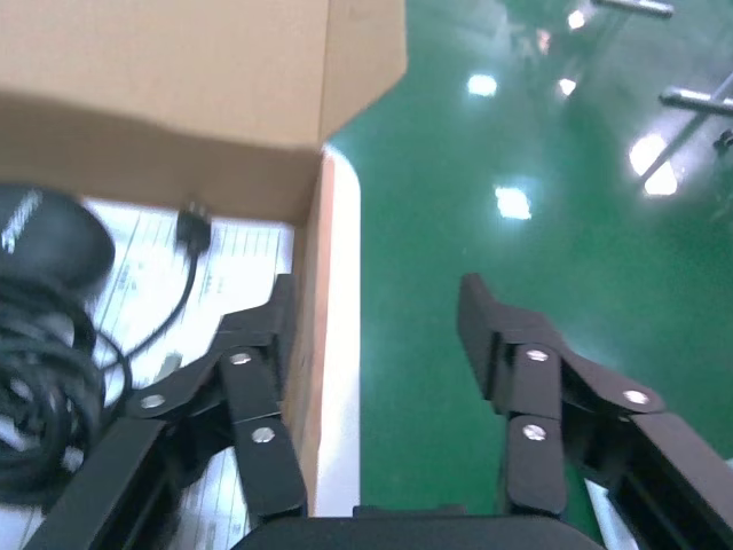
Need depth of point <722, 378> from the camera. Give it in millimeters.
1287 mm
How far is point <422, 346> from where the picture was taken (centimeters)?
113.1 cm
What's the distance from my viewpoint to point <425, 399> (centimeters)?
106.2 cm
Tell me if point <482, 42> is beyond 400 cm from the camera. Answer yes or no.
no
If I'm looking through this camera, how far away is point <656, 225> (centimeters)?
158.1 cm
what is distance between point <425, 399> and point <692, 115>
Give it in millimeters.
1798 mm
